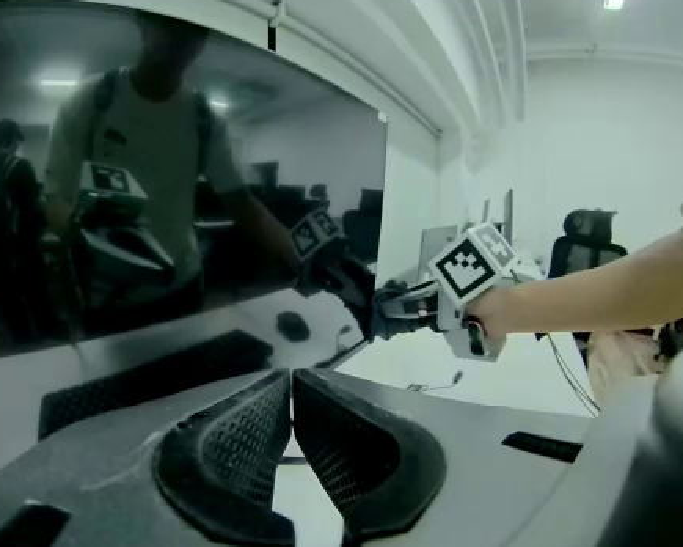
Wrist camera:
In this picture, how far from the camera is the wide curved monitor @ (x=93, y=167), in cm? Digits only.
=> 7.8
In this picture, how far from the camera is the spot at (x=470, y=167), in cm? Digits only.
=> 218.6
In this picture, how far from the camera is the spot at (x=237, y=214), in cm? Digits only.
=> 16.6
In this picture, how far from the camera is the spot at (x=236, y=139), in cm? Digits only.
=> 14.8
